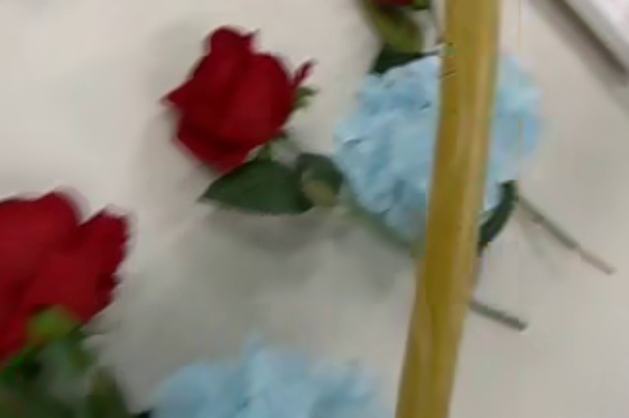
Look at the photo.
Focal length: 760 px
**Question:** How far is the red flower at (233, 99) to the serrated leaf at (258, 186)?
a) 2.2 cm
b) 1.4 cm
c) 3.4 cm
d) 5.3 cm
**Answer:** d

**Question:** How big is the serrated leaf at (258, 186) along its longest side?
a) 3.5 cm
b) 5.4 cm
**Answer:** b

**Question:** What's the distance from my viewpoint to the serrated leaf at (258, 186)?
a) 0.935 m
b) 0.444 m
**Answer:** b

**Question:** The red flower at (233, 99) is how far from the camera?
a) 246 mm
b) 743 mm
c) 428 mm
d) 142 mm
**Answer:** c

